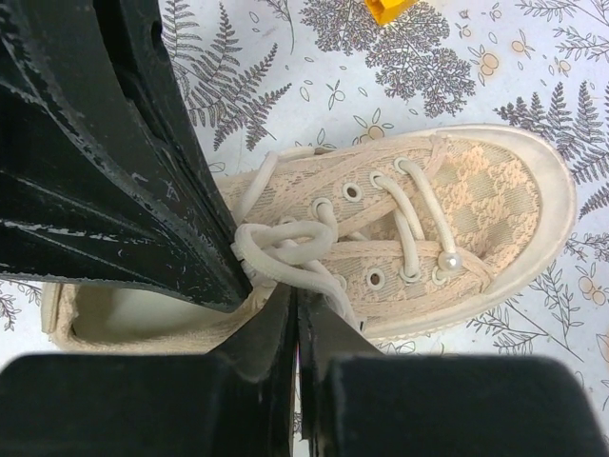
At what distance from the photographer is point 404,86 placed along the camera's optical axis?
255mm

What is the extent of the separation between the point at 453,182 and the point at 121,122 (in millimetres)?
162

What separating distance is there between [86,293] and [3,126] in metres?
0.059

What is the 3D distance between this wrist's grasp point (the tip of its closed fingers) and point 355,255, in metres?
0.028

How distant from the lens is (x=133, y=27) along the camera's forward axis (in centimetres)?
8.8

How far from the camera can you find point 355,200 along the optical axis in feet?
0.555

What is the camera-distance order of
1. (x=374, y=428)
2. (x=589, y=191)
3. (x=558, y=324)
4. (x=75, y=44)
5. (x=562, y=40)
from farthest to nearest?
(x=562, y=40) > (x=589, y=191) > (x=558, y=324) > (x=75, y=44) > (x=374, y=428)

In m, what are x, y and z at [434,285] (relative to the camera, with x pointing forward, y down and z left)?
(0.175, 0.024, -0.055)

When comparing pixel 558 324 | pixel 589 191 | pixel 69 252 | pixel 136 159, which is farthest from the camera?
pixel 589 191

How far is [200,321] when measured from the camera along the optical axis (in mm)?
147

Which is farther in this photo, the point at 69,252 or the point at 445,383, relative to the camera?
the point at 69,252

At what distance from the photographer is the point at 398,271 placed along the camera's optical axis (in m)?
0.168

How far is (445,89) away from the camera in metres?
0.258

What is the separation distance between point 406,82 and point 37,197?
0.218 metres

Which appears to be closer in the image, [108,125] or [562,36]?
[108,125]

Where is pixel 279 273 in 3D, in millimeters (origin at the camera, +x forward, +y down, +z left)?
(126, 14, 8)

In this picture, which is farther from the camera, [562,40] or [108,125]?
[562,40]

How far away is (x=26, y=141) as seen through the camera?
9.2 centimetres

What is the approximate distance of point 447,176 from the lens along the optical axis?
0.203m

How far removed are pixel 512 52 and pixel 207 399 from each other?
307 millimetres

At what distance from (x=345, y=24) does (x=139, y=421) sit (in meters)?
0.274

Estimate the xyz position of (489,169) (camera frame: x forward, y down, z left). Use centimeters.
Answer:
(19.6, -2.8, -8.8)

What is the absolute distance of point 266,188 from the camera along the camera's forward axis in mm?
156

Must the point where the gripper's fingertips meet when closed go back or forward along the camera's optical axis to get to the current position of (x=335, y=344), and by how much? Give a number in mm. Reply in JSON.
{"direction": "back", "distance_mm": 65}

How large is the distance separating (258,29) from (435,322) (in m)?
0.198

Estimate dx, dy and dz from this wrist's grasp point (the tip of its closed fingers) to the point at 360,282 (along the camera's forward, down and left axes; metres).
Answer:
(0.014, 0.001, -0.024)

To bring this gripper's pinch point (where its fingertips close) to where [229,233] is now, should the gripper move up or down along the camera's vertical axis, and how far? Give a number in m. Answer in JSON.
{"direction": "up", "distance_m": 0.018}
